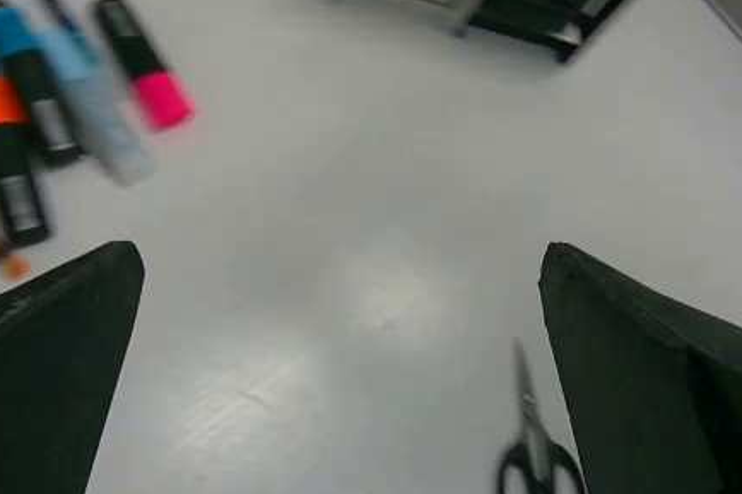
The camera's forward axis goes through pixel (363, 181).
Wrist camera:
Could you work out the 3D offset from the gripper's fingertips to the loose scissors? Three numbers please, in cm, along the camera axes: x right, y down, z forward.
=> 11.3, 16.1, 25.6
